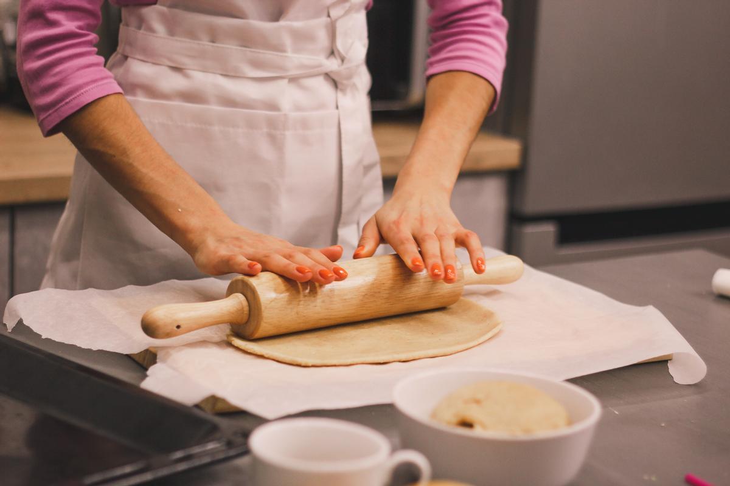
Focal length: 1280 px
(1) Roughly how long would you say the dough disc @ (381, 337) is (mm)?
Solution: 286 mm
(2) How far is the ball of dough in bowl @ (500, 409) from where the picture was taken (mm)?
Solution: 1057 mm
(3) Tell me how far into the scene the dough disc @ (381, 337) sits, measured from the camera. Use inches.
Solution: 54.4 in
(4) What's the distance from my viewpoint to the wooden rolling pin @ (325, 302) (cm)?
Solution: 137.2 cm
